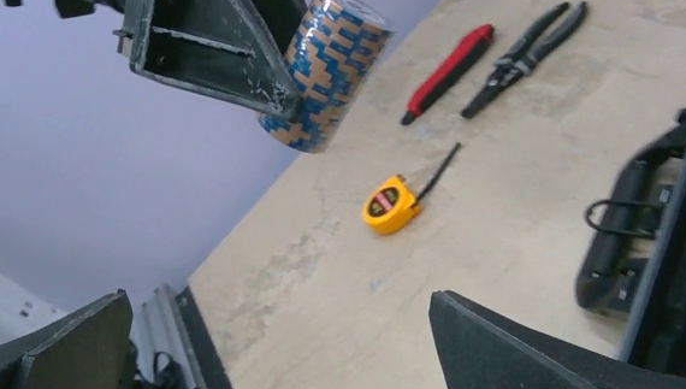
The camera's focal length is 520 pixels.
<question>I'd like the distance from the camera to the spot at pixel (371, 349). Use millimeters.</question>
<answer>469 mm</answer>
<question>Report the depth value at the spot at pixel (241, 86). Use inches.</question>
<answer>9.3 in</answer>
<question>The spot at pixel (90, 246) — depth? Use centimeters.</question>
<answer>74.0 cm</answer>
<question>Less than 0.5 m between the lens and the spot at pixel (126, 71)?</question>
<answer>no</answer>
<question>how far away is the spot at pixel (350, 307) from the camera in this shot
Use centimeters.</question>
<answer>51.9 cm</answer>
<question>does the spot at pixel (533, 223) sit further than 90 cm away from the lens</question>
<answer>no</answer>
